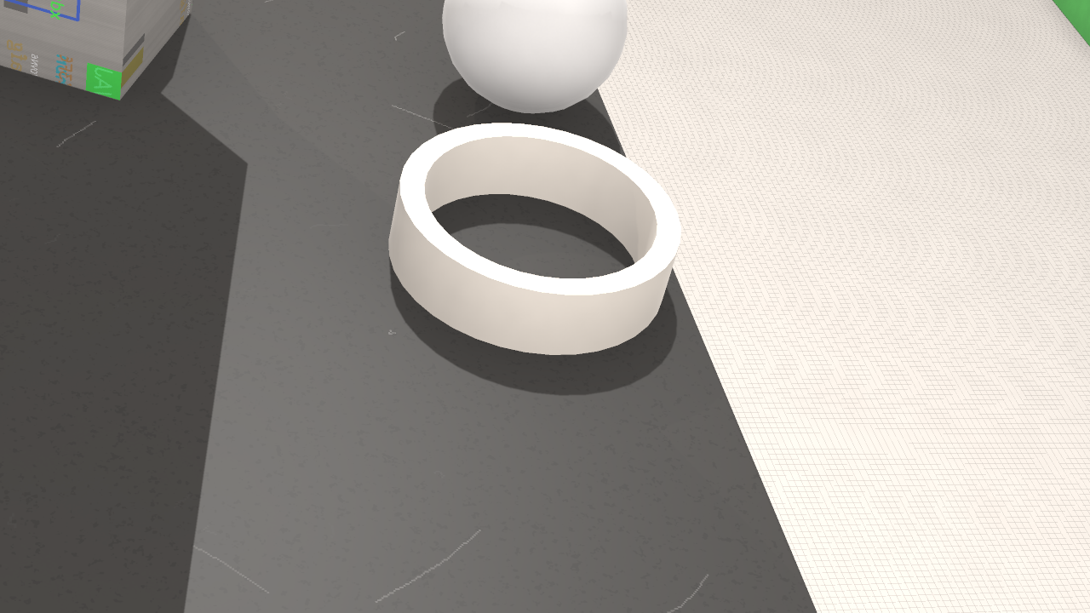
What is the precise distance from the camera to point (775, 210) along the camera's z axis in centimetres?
232.6

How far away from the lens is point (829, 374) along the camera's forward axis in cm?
208.4

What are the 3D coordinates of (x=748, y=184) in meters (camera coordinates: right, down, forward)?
(0.264, -0.159, 2.362)

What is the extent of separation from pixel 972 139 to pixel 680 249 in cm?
58.8

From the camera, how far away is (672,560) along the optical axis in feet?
1.651

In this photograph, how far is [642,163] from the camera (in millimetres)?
2349

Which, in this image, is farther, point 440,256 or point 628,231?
point 628,231

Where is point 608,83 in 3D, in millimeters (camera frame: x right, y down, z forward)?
(87, -306, 2490)

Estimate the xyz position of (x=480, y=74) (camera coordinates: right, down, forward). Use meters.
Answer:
(-0.023, -0.081, 0.638)

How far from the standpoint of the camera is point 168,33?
2.143ft

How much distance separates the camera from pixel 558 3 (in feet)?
2.042

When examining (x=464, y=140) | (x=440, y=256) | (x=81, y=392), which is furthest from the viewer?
(x=464, y=140)

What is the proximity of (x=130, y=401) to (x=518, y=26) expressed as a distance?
19.8cm

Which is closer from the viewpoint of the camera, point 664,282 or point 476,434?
point 476,434

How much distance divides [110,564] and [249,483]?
4.8cm

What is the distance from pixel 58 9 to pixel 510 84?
0.154m

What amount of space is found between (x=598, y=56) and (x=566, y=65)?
0.013 metres

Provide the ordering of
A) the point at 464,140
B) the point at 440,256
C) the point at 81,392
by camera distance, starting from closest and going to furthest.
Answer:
the point at 81,392, the point at 440,256, the point at 464,140

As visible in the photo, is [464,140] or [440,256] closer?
[440,256]

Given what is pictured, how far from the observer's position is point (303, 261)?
573 mm

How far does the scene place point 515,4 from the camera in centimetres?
62.2

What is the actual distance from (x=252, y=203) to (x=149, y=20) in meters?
0.084

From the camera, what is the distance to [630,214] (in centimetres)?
60.8
